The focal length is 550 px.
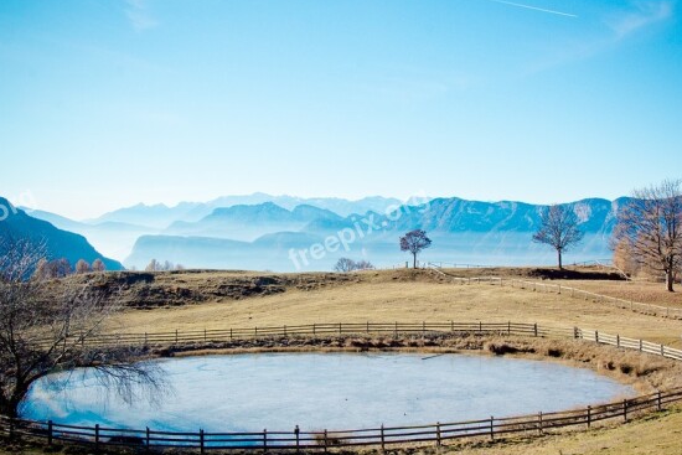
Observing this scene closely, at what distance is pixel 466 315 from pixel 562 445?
3795 cm

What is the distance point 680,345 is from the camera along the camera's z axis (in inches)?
1564

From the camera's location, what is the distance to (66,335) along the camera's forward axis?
102 feet

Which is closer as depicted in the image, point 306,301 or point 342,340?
point 342,340

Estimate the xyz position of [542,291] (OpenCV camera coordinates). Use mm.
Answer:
(27507, 8851, 71776)

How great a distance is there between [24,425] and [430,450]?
65.9ft

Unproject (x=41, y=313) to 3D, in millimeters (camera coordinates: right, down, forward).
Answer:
(-17408, 5124, 33306)

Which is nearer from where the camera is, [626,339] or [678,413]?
[678,413]

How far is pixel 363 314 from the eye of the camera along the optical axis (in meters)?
65.1

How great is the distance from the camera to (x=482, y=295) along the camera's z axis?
72.3m

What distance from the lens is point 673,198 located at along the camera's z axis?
66728mm

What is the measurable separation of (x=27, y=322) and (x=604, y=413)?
32.3 metres

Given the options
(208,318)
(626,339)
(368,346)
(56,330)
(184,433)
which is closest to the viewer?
(184,433)

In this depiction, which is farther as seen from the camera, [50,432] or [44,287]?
[44,287]

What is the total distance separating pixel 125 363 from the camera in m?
33.1

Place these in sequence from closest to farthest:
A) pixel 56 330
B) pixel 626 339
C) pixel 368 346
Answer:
pixel 56 330 → pixel 626 339 → pixel 368 346

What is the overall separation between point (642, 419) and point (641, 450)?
303 inches

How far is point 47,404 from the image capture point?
3688cm

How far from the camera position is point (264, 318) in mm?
67874

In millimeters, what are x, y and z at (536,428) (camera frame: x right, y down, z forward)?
(9887, 10177, 26226)

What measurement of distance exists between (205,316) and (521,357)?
41116 mm

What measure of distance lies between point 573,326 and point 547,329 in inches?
104

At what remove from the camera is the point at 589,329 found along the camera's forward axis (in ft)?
163
